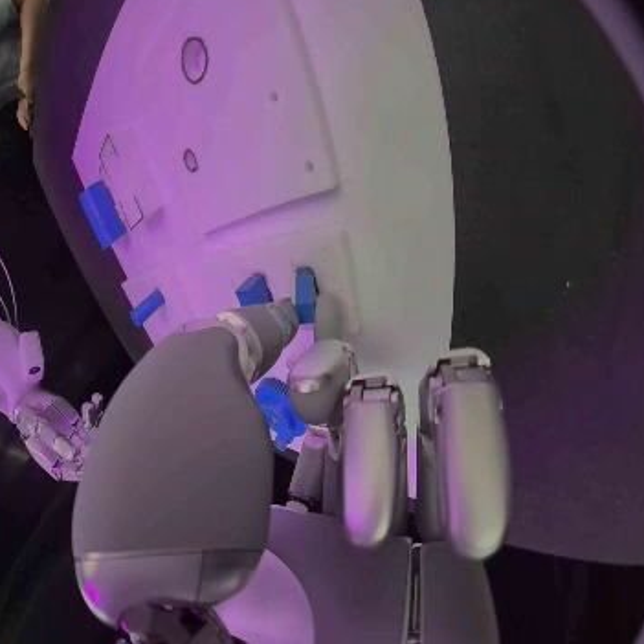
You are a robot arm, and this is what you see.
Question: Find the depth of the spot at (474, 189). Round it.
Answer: About 9 cm.

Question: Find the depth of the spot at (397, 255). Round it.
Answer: About 12 cm.

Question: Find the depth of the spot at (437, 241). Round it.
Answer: About 11 cm.

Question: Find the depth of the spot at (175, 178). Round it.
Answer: About 16 cm.

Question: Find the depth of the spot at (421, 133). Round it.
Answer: About 9 cm.

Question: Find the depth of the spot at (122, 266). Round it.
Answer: About 28 cm.

